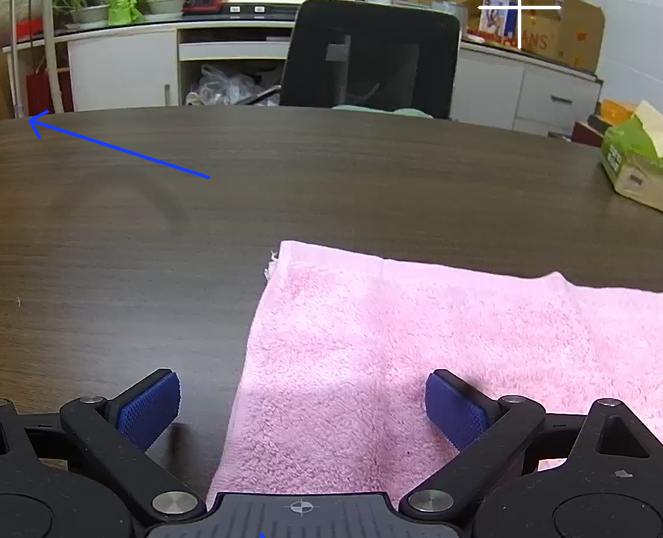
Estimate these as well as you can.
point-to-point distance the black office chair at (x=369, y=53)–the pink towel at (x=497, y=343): 96.1 cm
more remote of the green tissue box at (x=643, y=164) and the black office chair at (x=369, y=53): the black office chair
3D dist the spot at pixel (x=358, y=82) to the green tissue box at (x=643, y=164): 77.7 cm
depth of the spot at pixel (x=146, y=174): 30.8 cm
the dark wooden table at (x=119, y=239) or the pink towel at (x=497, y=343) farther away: the dark wooden table
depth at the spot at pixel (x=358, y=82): 101.3 cm
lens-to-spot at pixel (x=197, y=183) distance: 30.2 cm
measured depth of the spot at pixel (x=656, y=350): 19.1 cm
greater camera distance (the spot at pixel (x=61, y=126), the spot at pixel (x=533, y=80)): the spot at pixel (x=533, y=80)
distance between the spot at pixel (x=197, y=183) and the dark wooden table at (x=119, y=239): 8.7 cm
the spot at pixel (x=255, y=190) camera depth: 29.9 cm
